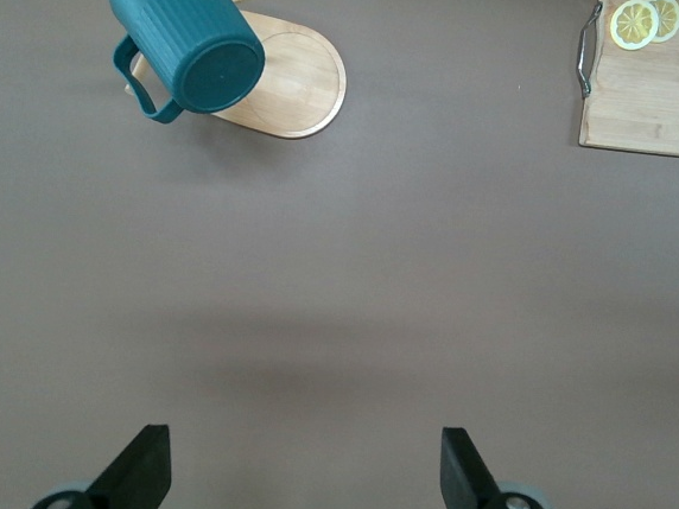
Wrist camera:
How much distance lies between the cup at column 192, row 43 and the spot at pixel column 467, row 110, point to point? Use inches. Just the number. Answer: 15.1
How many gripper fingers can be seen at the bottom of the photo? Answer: Two
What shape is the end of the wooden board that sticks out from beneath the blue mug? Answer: Rounded
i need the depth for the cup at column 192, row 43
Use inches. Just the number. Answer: 13.1
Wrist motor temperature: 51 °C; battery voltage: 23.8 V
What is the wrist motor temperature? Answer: The wrist motor temperature is 51 °C.
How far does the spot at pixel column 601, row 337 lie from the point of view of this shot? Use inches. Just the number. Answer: 25.5
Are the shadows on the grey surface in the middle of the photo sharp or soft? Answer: Soft and blurry
